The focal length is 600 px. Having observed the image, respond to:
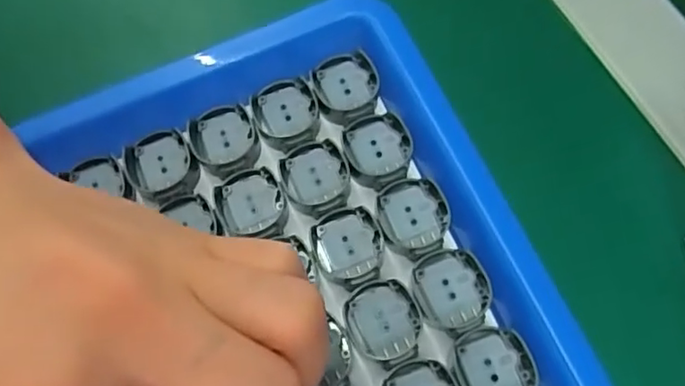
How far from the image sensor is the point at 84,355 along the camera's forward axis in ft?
0.44

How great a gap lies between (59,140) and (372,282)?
127 millimetres

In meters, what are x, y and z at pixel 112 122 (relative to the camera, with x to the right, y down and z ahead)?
(-0.086, -0.026, 0.227)

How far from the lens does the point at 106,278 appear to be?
14.3 cm

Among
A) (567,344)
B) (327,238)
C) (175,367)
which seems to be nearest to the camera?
(175,367)

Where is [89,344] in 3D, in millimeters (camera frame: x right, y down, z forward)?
(-56, 34, 134)

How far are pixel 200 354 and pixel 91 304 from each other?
2.7 cm

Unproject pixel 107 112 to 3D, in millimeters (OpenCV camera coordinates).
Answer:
(-87, -30, 224)

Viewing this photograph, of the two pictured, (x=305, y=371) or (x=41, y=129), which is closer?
(x=305, y=371)

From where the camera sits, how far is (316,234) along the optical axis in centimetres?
22.1

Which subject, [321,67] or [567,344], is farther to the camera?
[321,67]

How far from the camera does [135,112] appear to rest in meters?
0.23

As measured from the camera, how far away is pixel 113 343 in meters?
0.14

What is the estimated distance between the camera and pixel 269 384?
0.485 feet

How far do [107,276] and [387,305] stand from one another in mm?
99

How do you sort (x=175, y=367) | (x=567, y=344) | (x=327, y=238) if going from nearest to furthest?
1. (x=175, y=367)
2. (x=567, y=344)
3. (x=327, y=238)

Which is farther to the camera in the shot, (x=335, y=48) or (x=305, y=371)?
(x=335, y=48)

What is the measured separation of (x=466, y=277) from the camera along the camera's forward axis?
0.21 metres

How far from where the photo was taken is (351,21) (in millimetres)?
233

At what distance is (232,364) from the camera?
145 mm

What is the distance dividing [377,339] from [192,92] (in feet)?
0.38

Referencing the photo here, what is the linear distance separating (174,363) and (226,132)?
114 mm

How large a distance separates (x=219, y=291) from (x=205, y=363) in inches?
0.75
